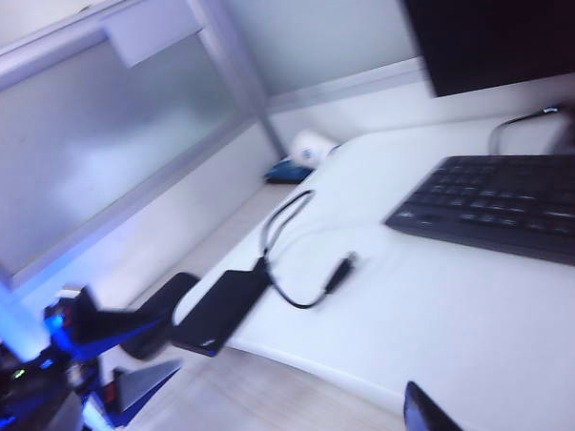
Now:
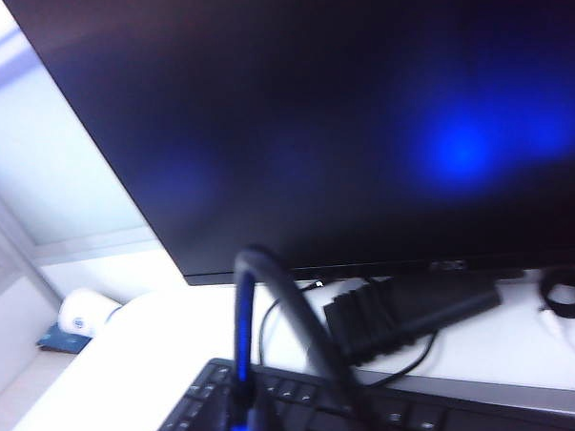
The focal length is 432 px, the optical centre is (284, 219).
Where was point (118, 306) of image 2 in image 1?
[338, 144]
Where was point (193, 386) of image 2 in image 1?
[436, 171]
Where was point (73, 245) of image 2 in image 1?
[304, 93]
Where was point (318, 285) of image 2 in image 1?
[549, 111]
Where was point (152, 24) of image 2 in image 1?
out of view
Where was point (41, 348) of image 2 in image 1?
[267, 181]
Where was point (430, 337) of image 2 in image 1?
out of view
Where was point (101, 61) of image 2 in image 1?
out of view
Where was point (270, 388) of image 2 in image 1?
[516, 164]
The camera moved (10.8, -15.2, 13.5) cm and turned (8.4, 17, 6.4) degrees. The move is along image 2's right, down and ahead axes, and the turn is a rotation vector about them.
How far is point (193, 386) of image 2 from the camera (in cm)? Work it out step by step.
Match in image 1: (436, 171)
Lens distortion: small
Without the rotation = (436, 171) rotated by (-8.4, -17, -6.4) degrees = (299, 227)
Disparity in y = 227 − 386 = -159 px
Pixels from centre = 227 − 219 = 8 px
Depth = (focal length × move down − pixels from centre × move ahead) ÷ disparity = (432 × (-15.2) − 8 × 13.5) ÷ (-159) = (-6566.4 − 108) ÷ (-159) = -6674.4 ÷ (-159) = 42.0 cm
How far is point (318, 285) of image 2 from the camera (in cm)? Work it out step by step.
Match in image 1: (549, 111)
Lens distortion: small
Without the rotation = (549, 111) rotated by (-8.4, -17, -6.4) degrees = (384, 167)
Disparity in y = 167 − 285 = -118 px
Pixels from centre = 167 − 219 = -52 px
Depth = (focal length × move down − pixels from centre × move ahead) ÷ disparity = (432 × (-15.2) − (-52) × 13.5) ÷ (-118) = (-6566.4 − (-702)) ÷ (-118) = -5864.4 ÷ (-118) = 49.7 cm
